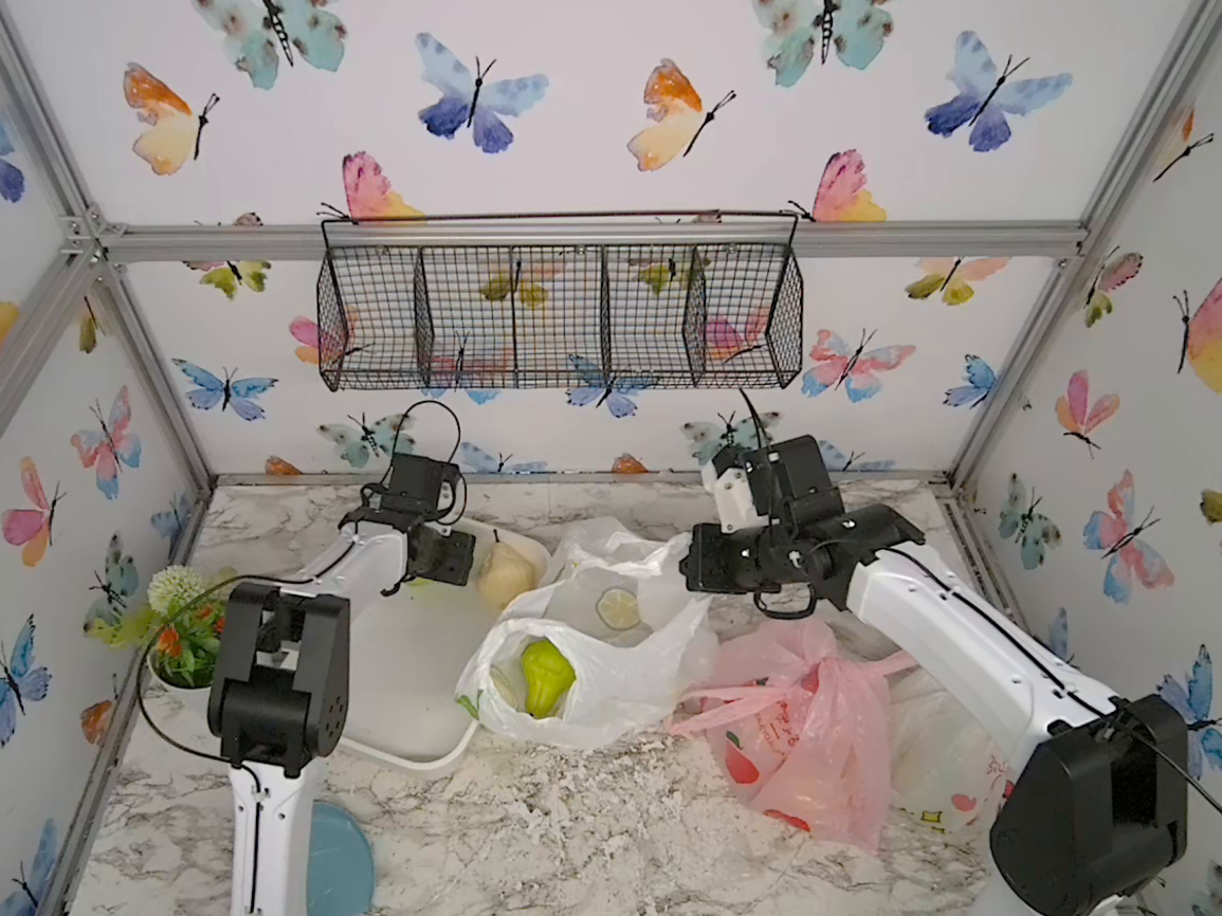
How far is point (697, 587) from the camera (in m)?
0.767
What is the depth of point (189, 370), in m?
1.123
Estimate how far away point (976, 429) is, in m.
1.185
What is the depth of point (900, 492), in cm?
121.8
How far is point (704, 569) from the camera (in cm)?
76.6
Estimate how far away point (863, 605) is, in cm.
60.2
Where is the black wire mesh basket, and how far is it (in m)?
(387, 308), 1.002 m
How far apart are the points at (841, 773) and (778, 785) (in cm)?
6.7
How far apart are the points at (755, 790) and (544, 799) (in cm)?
23.7
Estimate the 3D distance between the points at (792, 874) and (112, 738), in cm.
84.0
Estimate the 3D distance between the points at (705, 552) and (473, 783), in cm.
39.1
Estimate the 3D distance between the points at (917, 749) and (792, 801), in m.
0.157
